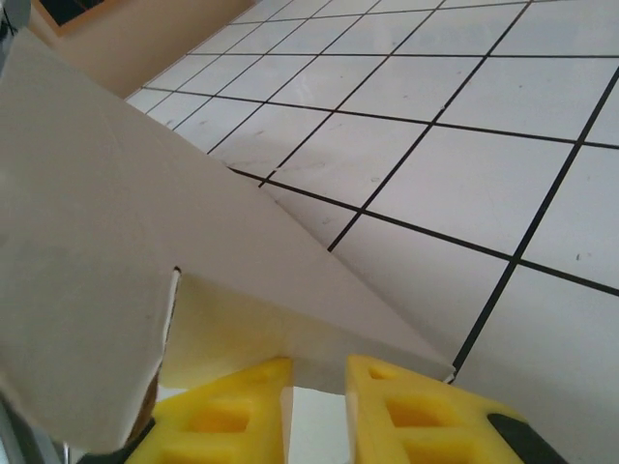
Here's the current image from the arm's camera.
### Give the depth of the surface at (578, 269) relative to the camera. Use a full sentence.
The estimated depth of the surface at (578, 269) from the camera is 7.3 in.

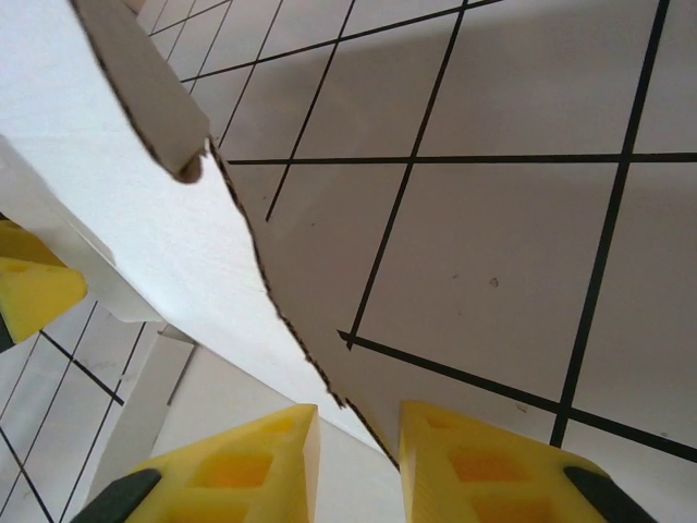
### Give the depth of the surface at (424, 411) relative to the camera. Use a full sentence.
The estimated depth of the surface at (424, 411) from the camera is 3.3 in.

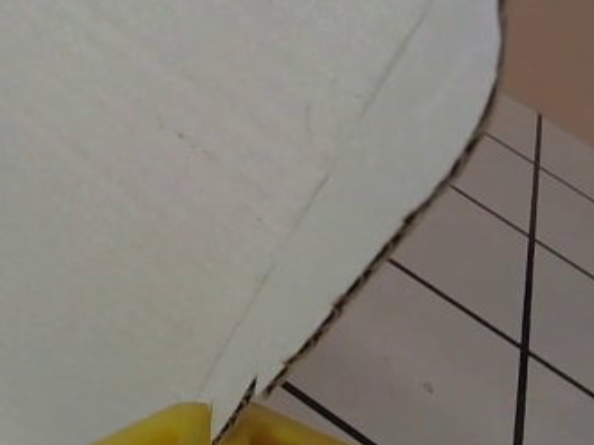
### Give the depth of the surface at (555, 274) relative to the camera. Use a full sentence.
The estimated depth of the surface at (555, 274) from the camera is 15.2 in.

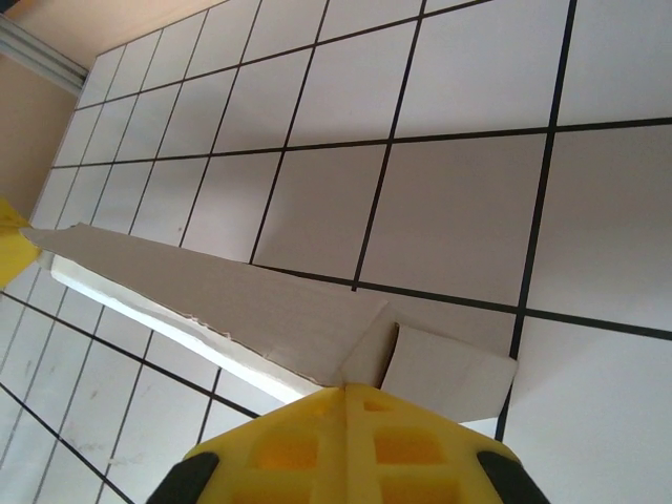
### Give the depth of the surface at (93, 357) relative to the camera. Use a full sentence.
The estimated depth of the surface at (93, 357) from the camera is 16.3 in.

